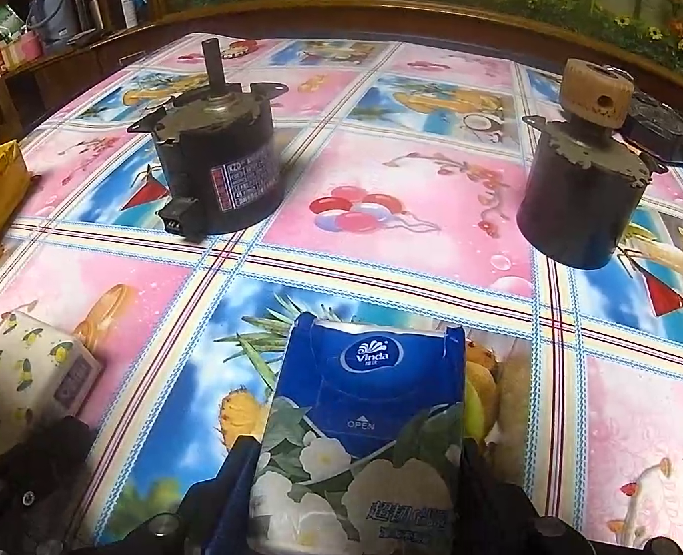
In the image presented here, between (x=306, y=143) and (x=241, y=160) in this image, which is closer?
(x=241, y=160)

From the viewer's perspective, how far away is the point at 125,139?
1.001 ft

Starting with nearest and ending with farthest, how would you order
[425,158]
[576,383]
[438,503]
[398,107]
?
[438,503]
[576,383]
[425,158]
[398,107]

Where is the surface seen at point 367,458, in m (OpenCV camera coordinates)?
(0.006, 0.045, 0.096)

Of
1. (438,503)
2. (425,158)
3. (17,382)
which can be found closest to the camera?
(438,503)

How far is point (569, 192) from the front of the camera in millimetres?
161

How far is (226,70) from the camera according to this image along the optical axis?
42.1cm

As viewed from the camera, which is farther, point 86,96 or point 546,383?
point 86,96

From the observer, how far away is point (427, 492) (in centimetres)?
8.9

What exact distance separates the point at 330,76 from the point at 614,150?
290mm

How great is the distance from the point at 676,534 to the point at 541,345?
0.316ft

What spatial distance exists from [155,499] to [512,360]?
13.8 cm

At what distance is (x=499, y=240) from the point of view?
0.636ft

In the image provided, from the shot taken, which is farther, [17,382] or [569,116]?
[569,116]

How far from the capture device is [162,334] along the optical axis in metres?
0.158

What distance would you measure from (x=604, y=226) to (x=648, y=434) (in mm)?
95

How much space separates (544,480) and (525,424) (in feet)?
0.072

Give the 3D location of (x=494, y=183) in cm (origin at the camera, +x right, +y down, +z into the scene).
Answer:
(9.1, -5.9, 23.2)

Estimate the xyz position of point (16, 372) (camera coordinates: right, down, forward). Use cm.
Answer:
(-12.1, 2.9, 11.4)

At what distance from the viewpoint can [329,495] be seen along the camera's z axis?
8.9 cm

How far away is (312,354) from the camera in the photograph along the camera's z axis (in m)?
0.122

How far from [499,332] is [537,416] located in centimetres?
3.8

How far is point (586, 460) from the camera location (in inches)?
4.48
